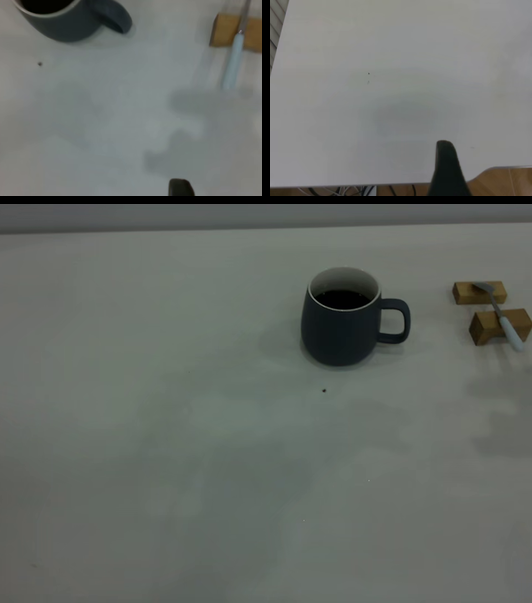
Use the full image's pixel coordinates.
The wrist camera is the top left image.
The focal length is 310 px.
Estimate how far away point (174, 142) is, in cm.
36.1
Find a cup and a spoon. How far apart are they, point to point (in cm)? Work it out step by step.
Cup: pixel (68, 18), depth ≈ 31.3 cm
Spoon: pixel (233, 61), depth ≈ 31.2 cm
Gap across the image ≈ 16.9 cm
Depth gap = 31.3 - 31.2 = 0.1 cm
Total distance = √(gap across the image² + depth gap²) = √(16.9² + 0.1²) = 16.9 cm
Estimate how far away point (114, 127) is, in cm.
37.1
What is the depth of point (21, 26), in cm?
39.0
